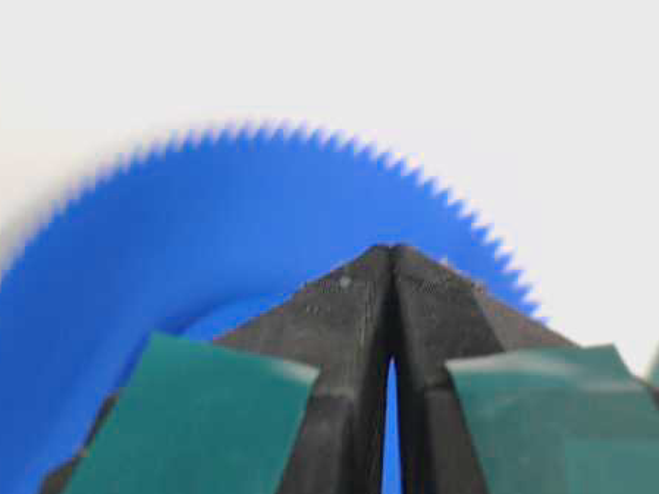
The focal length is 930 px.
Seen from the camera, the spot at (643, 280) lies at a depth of 24.5 cm.
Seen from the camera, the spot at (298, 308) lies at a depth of 11.0 cm.
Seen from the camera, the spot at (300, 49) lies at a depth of 24.0 cm.
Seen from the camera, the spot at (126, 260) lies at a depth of 22.5 cm.
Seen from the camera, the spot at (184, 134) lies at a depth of 23.3 cm.
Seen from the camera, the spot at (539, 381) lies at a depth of 8.4 cm.
